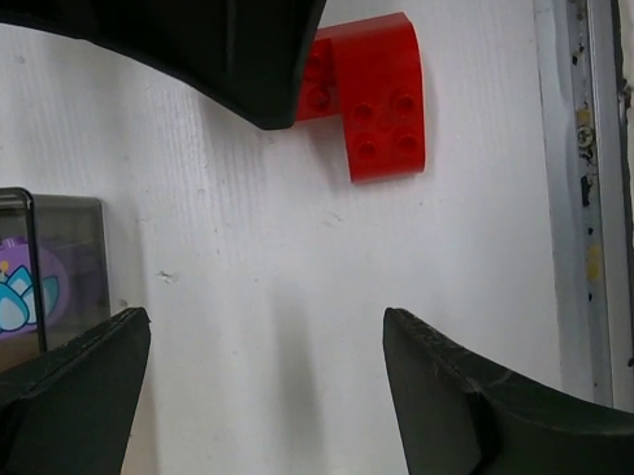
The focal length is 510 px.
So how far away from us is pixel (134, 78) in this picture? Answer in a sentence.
The distance from the camera to pixel (134, 78) is 24.0 cm.
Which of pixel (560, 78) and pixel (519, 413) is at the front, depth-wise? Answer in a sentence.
Weighing pixel (560, 78) against pixel (519, 413) for camera distance, the nearer is pixel (519, 413).
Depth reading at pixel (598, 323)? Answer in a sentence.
From where the picture was taken, pixel (598, 323) is about 23.9 cm away.
